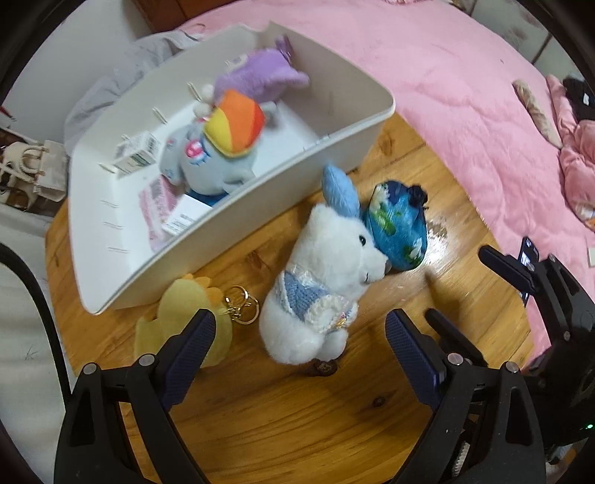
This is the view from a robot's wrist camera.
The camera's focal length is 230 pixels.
Prompt: Point to a white plush bear. Answer "none" if you can't see it.
Response: [324, 276]

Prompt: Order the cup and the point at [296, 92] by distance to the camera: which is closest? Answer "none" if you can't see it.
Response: none

